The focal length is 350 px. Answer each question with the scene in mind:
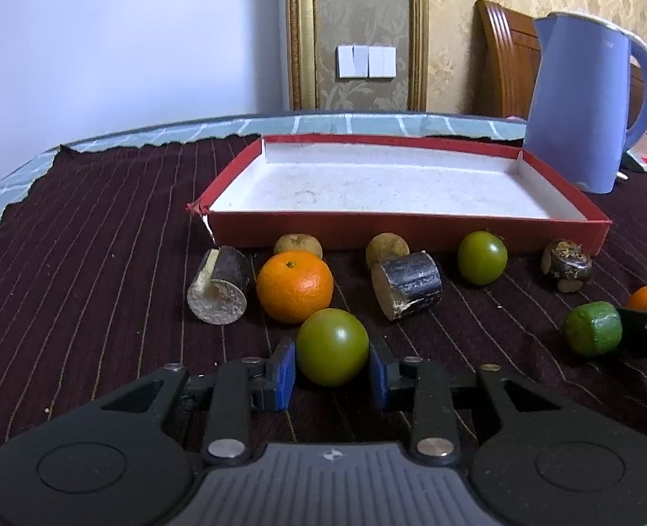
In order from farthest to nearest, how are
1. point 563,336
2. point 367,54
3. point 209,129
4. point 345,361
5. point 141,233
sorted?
point 367,54 > point 209,129 > point 141,233 > point 563,336 > point 345,361

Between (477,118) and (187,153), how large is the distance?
0.547 metres

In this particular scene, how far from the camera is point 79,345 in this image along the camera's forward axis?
17.5 cm

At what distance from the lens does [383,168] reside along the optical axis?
1.263ft

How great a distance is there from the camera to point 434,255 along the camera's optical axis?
244mm

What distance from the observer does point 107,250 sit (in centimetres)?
26.4

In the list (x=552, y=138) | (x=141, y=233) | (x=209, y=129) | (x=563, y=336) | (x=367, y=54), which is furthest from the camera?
(x=367, y=54)

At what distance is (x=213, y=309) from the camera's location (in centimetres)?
19.3

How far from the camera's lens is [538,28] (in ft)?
1.070

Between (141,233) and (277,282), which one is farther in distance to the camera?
(141,233)

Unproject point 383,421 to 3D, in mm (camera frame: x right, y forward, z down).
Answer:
(25, 142, 68)

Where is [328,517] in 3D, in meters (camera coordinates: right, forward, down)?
(0.001, 0.044, 0.039)

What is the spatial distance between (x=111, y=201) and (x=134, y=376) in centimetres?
27.0

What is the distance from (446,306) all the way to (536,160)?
0.850 feet

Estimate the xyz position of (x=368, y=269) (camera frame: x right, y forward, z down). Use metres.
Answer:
(0.029, 0.233, 0.005)

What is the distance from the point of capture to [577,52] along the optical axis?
291mm

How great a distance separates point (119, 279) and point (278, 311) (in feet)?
0.436

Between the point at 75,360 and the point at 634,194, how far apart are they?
637 millimetres

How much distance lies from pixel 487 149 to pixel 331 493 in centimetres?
41.4

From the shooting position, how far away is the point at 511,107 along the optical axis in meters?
0.951

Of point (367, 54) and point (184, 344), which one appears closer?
point (184, 344)

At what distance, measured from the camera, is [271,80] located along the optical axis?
2.972 ft

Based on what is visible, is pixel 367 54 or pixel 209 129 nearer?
pixel 209 129
